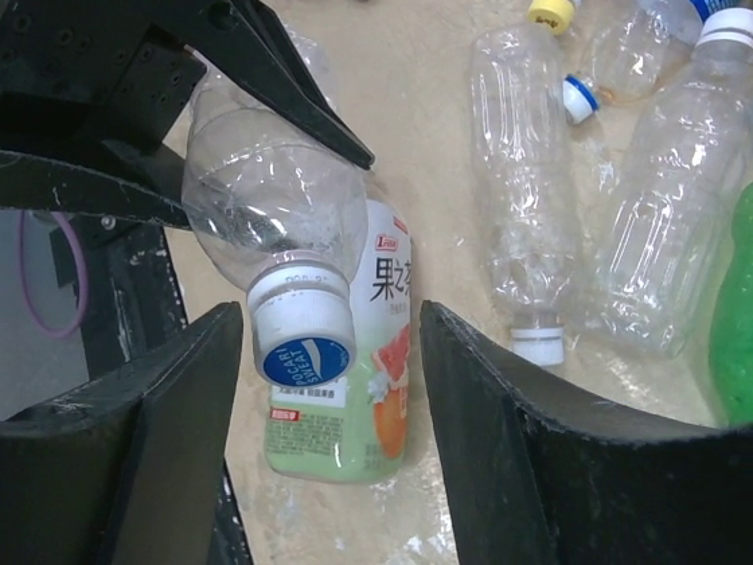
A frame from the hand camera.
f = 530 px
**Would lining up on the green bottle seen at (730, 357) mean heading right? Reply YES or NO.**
YES.

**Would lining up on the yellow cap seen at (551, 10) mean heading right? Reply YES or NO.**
YES.

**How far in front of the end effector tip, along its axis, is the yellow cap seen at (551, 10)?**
267 mm.

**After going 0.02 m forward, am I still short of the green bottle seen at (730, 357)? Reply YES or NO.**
YES.

